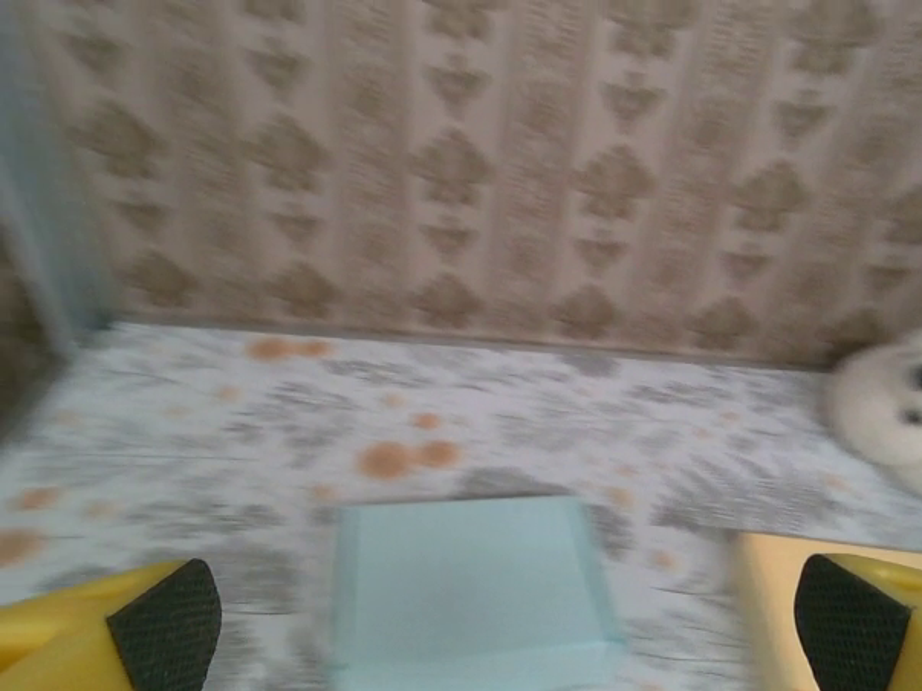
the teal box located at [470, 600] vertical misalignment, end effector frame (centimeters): 18.7 down
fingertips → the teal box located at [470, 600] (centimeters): 25.3
